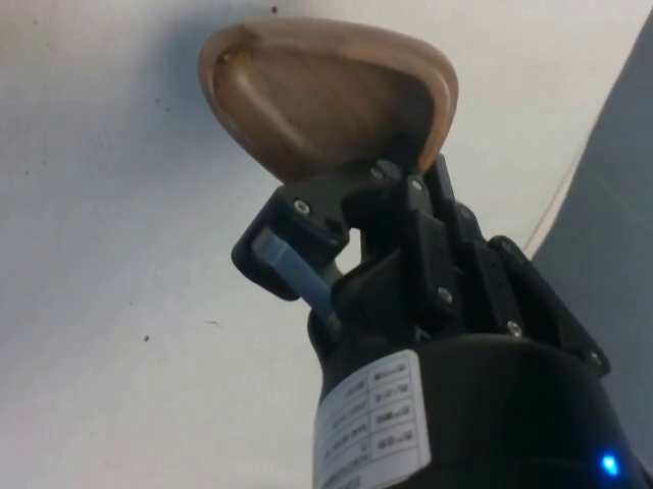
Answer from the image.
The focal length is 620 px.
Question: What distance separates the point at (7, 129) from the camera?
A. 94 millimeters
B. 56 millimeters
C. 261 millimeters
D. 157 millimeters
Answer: C. 261 millimeters

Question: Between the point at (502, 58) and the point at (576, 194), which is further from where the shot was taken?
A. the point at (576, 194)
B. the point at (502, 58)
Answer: A. the point at (576, 194)

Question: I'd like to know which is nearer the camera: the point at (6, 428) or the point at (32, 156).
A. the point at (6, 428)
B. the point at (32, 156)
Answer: B. the point at (32, 156)

